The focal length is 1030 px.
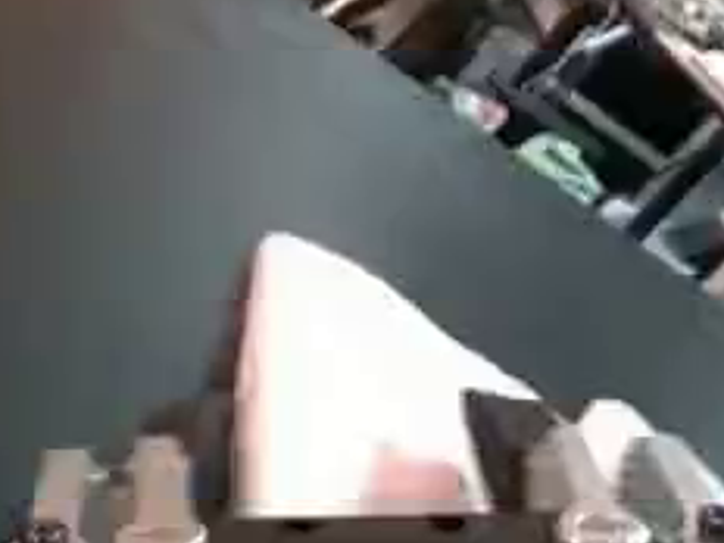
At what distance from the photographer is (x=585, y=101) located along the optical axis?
4.246 meters

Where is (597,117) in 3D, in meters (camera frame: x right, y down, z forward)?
(0.952, -0.635, 4.217)

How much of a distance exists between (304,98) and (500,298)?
120 mm

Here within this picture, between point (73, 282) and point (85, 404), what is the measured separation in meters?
0.039

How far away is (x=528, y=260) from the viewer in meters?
0.479

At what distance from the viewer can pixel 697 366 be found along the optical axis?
0.518 metres

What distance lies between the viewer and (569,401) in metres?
0.390

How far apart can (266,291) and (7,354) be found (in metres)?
0.089

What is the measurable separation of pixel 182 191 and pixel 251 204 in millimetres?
31

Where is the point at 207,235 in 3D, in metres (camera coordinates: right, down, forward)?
(-0.046, -0.011, 0.305)

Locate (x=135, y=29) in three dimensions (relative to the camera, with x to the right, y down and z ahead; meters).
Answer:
(-0.088, -0.093, 0.386)

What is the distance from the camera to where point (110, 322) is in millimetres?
247

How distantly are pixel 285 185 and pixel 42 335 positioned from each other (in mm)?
154

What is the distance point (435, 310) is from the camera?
1.222 feet

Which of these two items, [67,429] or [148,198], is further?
[148,198]

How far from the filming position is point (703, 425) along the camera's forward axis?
0.462 m

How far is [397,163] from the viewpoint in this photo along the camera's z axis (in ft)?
1.513

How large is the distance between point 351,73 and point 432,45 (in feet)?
3.585

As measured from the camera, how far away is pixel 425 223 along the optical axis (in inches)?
17.01
